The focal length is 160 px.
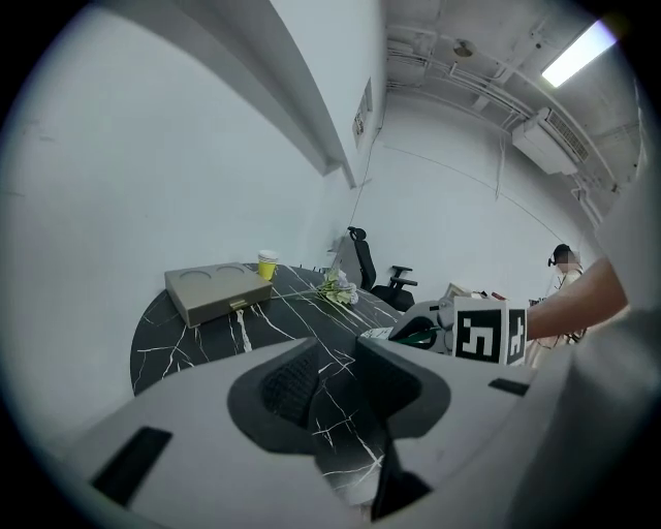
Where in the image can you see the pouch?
(380,334)

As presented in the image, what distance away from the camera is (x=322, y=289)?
0.580m

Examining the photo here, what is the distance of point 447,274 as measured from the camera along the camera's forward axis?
174.6 centimetres

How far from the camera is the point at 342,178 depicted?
129.9 cm

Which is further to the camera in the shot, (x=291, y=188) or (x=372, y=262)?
(x=372, y=262)

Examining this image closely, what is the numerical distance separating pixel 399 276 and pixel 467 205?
127.8cm

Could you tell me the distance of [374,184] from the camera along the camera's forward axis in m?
1.773

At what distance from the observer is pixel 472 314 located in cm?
12.4

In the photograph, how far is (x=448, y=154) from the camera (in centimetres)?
147.7

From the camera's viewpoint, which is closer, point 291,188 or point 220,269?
point 220,269

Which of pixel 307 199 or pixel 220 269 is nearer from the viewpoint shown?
pixel 220 269

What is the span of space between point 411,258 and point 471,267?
0.849 meters

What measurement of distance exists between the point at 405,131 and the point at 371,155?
1.902 ft

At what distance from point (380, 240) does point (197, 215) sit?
1.813 m

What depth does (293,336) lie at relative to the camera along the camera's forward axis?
333mm

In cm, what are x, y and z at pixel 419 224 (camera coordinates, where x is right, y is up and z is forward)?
(104.1, 46.1, 173.5)

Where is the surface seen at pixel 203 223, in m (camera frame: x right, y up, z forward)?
(-0.407, 0.122, 0.398)

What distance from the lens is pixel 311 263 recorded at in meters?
1.367
